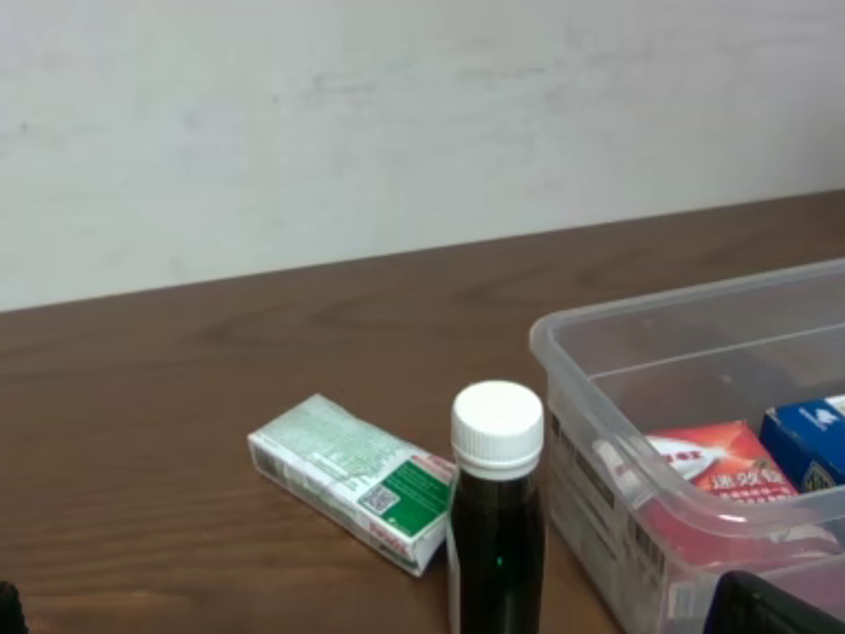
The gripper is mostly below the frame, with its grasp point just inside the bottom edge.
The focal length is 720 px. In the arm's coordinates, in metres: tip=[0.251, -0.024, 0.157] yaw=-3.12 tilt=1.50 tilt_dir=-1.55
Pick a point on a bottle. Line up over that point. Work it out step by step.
Bottle: pixel (496, 538)
Spot straight below the gripper: below the image
Error right in the image ≈ 0.043 m
Error up in the image ≈ 0.112 m
Image right, in the arm's axes = (cos(yaw), sin(yaw)) = (cos(-3.12), sin(-3.12)) = (-1.000, -0.022)
Image up, in the arm's axes = (-sin(yaw), cos(yaw)) = (0.022, -1.000)
Move = error right · image right + error up · image up = 0.043 · (-1.000, -0.022) + 0.112 · (0.022, -1.000) = (-0.041, -0.113) m
New position = tip + move = (0.251, -0.024) + (-0.041, -0.113) = (0.210, -0.137) m
Distance to move = √((-0.041)² + (-0.113)²) = 0.120 m
Already lined up (within 0.02 m)? 0.120 ≥ 0.02, so no
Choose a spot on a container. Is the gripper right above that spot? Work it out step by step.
Container: pixel (608, 346)
Spot straight below the gripper: below the image
Error right in the image ≈ 0.111 m
Error up in the image ≈ 0.213 m
Image right, in the arm's axes = (cos(yaw), sin(yaw)) = (cos(-3.12), sin(-3.12)) = (-1.000, -0.022)
Image up, in the arm's axes = (-sin(yaw), cos(yaw)) = (0.022, -1.000)
Move = error right · image right + error up · image up = 0.111 · (-1.000, -0.022) + 0.213 · (0.022, -1.000) = (-0.106, -0.215) m
New position = tip + move = (0.251, -0.024) + (-0.106, -0.215) = (0.145, -0.239) m
Distance to move = √((-0.106)² + (-0.215)²) = 0.240 m
Lined up (within 0.02 m)? 0.240 ≥ 0.02, so no
